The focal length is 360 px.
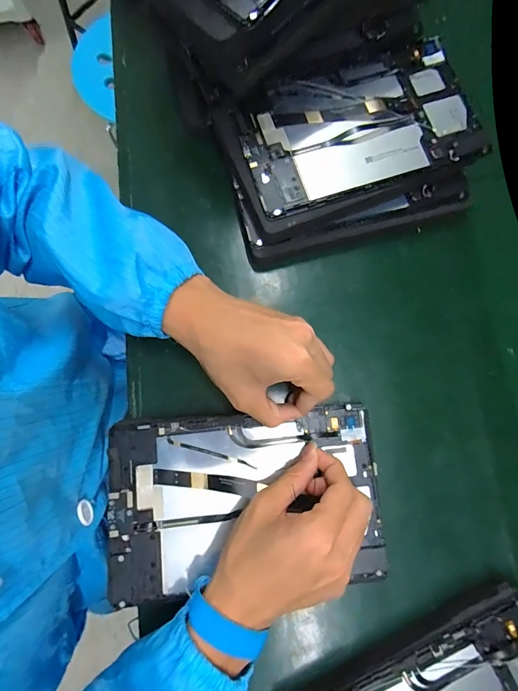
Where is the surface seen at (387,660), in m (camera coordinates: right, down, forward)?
(0.109, 0.266, 0.305)

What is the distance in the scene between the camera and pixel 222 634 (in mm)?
256

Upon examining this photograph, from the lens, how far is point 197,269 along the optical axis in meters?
0.31

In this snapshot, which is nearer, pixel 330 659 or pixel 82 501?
pixel 82 501

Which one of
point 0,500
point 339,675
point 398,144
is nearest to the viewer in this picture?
point 0,500

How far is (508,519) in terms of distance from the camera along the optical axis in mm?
334

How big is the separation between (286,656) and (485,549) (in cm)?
20.5

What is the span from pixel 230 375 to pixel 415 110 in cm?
33.7

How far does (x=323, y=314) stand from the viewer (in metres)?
0.39

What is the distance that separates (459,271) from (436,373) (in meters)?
0.11

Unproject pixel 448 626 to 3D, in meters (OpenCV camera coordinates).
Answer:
(0.163, 0.241, 0.310)

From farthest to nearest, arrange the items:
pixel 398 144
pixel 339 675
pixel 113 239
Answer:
pixel 398 144
pixel 339 675
pixel 113 239

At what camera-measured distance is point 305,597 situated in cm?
26.7

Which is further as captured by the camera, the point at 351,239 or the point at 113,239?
the point at 351,239

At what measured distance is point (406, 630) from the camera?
0.32m

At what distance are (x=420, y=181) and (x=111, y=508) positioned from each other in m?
0.43

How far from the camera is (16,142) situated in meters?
0.31

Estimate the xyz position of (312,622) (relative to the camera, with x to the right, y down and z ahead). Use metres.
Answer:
(0.050, 0.256, 0.333)

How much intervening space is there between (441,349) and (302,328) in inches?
7.18

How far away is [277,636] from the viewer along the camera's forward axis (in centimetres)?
33.1

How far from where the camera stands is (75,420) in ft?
0.92

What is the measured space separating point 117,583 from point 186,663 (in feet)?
0.31
